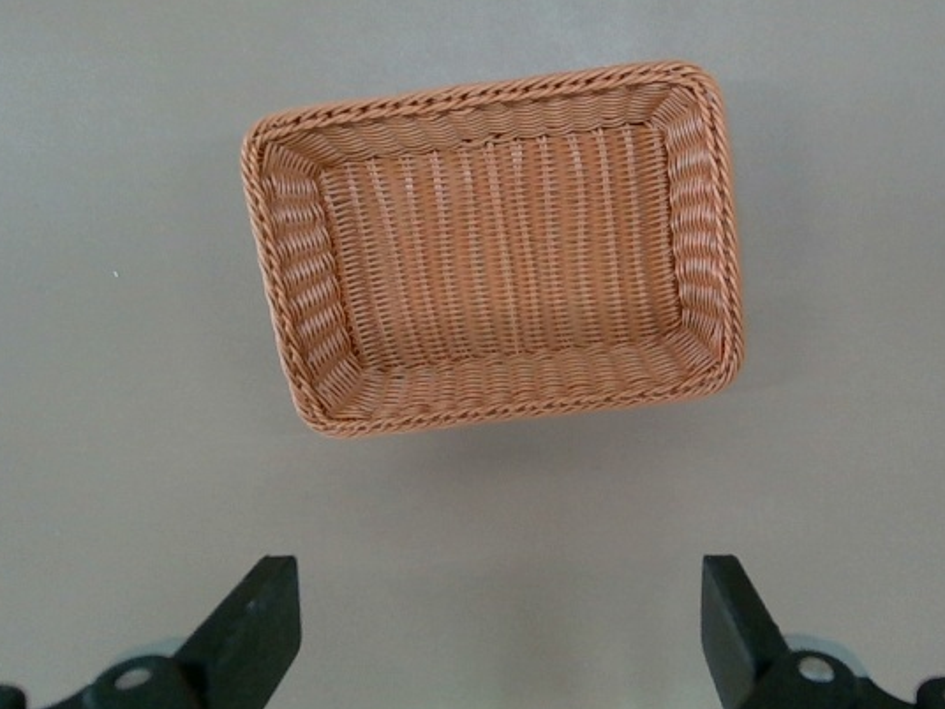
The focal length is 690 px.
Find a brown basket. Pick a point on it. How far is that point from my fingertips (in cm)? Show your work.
Where the fingertips would meet: at (502, 571), depth ≈ 16.4 cm
Brown basket: at (494, 251), depth ≈ 54.9 cm
Ahead = object depth - fingertip depth = 54.9 - 16.4 = 38.5 cm
Right of the fingertips ≈ -3.0 cm
Down from the fingertips ≈ -11.2 cm
Total distance = √(ahead² + right² + down²) = √(38.5² + (-3.0)² + (-11.2)²) = 40.2 cm
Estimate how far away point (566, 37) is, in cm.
52.2
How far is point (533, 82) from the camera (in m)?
0.465
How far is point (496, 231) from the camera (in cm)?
54.6
